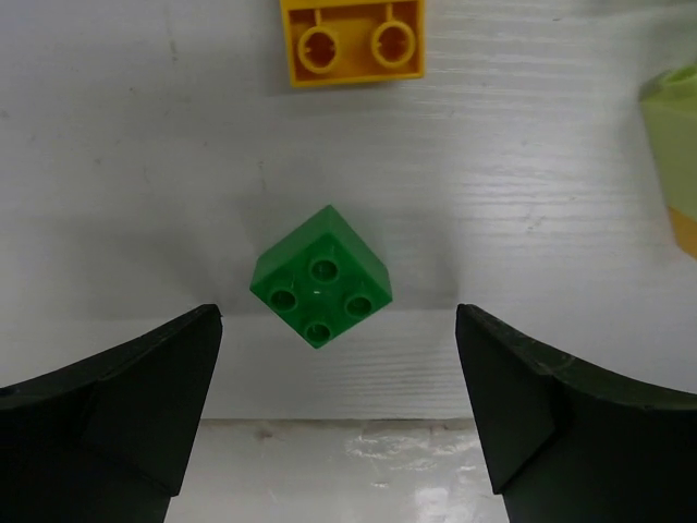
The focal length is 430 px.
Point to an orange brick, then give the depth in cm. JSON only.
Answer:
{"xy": [352, 40], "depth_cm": 9.8}

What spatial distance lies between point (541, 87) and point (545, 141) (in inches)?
0.60

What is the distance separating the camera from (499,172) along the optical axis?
0.424 ft

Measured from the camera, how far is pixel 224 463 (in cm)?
19.6

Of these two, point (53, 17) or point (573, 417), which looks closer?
point (573, 417)

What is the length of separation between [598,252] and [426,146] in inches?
2.84

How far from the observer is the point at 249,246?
14.0cm

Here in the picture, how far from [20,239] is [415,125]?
0.427 ft

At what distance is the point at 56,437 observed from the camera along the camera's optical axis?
6.9 centimetres

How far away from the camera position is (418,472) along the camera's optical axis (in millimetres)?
204

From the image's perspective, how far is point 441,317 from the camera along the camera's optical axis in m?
0.157

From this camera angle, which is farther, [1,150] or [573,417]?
[1,150]

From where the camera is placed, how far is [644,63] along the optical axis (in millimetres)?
115

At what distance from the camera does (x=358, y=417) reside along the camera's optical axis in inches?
7.23

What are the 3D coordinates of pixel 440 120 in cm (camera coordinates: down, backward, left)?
(-4.2, -12.1, -2.5)

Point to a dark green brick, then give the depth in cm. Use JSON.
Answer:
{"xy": [321, 278], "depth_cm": 12.2}

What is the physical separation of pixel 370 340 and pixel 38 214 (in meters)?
0.118

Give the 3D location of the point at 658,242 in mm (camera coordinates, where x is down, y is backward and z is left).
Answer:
(-9, -143, -104)

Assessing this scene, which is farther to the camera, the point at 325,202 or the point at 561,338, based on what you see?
the point at 561,338
